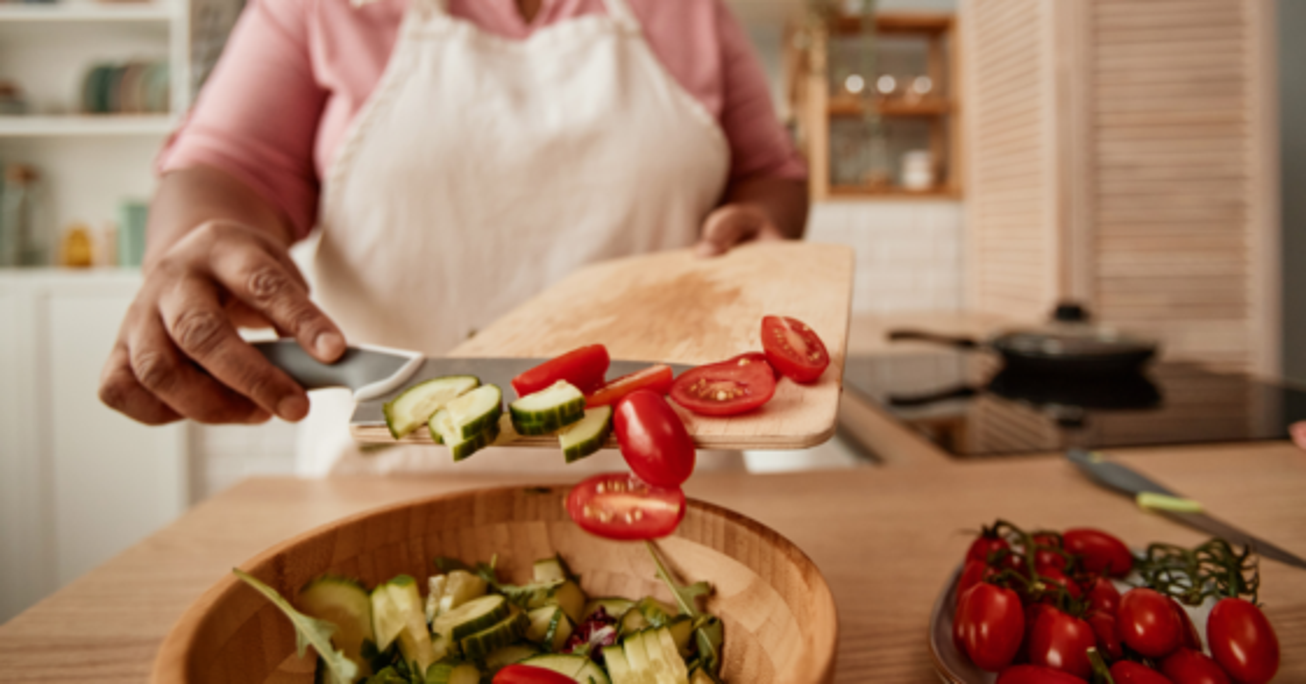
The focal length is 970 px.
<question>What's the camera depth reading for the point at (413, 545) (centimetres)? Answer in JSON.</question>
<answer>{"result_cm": 43.5}</answer>
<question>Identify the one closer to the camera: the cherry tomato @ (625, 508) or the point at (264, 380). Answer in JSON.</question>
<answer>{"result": "cherry tomato @ (625, 508)"}</answer>
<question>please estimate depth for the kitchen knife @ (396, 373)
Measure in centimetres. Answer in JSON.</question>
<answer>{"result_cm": 45.8}</answer>
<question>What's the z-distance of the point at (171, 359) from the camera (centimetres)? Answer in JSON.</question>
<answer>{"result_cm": 51.4}</answer>
